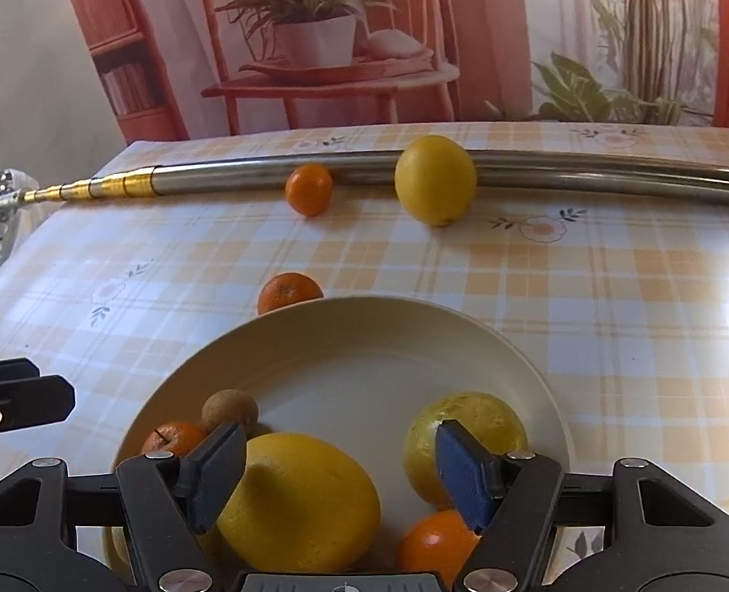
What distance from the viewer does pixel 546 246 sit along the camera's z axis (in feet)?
1.034

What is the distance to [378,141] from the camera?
18.80 inches

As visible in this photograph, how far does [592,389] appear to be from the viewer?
0.749 feet

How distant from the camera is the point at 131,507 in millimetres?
71

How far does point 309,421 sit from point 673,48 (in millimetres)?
688

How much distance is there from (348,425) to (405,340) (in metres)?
0.051

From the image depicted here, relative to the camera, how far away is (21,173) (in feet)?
2.034

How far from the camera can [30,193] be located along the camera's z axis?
546mm

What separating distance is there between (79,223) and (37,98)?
0.889 m

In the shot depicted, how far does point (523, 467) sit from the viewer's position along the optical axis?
0.303ft

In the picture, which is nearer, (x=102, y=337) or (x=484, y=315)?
(x=484, y=315)

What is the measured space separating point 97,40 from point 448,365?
1.001 m

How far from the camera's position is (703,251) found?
0.920 ft

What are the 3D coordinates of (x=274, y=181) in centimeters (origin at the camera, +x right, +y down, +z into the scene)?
(-7.5, -9.6, 42.1)

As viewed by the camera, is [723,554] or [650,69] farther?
[650,69]

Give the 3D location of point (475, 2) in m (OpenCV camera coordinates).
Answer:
(0.162, -0.417, 0.641)

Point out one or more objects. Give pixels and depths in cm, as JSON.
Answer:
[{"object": "lemon", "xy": [434, 180], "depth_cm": 31.8}, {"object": "bowl", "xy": [363, 330], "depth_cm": 26.3}, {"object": "long metal pole", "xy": [571, 170], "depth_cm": 34.1}]
